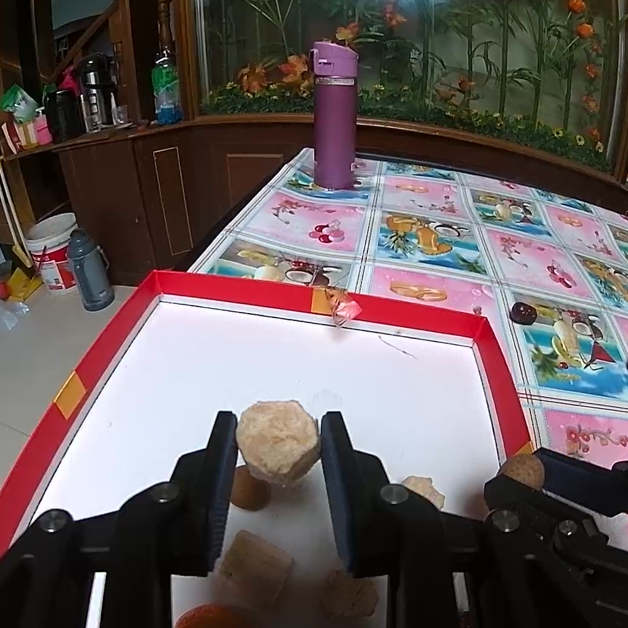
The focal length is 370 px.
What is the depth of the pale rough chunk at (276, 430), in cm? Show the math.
Actual span ≈ 2.7 cm
Edges: (275, 401), (280, 485)
Span in the image = √((280 - 275)² + (485 - 401)²) = 84 px
Distance = focal length × actual span / span in the image = 370 × 2.7 / 84 = 11.9 cm
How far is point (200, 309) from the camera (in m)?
0.284
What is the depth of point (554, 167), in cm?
100.5
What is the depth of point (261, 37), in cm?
105.9
